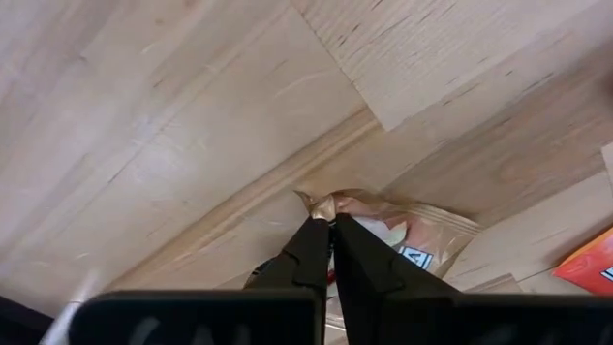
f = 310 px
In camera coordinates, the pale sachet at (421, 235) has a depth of 4 inches.
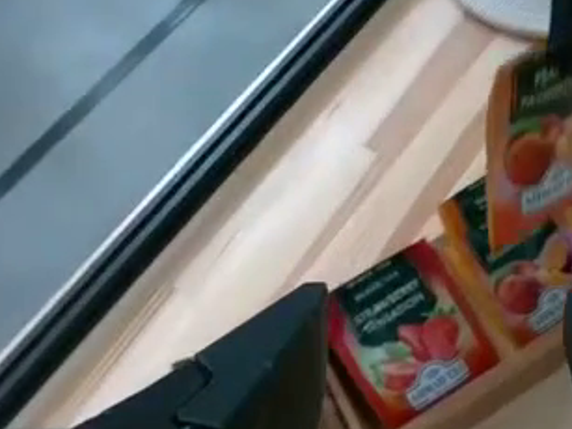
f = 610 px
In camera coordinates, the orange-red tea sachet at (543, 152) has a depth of 9 inches.
